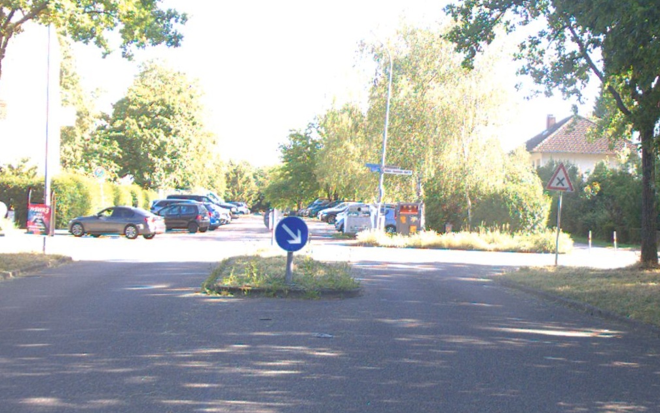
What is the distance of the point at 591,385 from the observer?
9509 mm

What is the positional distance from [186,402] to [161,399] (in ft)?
0.89

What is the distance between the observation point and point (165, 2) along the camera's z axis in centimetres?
2520

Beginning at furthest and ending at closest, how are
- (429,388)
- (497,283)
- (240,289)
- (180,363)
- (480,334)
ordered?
1. (497,283)
2. (240,289)
3. (480,334)
4. (180,363)
5. (429,388)

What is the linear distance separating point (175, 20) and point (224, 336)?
568 inches

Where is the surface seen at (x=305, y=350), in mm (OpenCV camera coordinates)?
(-254, 1455, 11240)

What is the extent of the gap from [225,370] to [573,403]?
3239mm

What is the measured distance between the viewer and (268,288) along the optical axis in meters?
17.7

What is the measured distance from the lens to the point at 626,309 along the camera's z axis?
53.7 ft

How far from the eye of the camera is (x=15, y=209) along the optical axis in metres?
58.2

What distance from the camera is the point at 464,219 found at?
53475 mm

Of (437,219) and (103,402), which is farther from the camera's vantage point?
(437,219)

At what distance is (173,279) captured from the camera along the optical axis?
72.0ft

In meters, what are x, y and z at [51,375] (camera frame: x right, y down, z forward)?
(-2.52, 1.45, 9.73)

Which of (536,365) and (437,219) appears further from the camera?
(437,219)

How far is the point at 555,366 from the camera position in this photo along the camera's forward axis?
10640 millimetres

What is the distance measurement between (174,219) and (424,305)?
33.3 metres

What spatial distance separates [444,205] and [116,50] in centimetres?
2959

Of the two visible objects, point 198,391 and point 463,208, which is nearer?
point 198,391

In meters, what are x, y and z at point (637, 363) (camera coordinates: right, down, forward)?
(3.29, 1.60, 11.18)

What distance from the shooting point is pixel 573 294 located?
63.4ft

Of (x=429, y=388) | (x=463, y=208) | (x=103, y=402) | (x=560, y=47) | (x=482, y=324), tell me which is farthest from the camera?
(x=463, y=208)

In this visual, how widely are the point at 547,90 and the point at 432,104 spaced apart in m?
22.3
